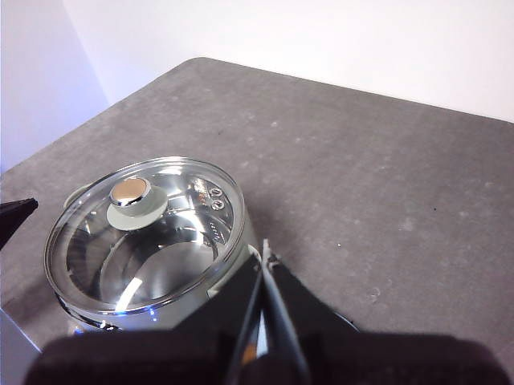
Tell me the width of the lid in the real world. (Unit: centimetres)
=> 23.4 cm.
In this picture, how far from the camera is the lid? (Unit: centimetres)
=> 51.9 cm.
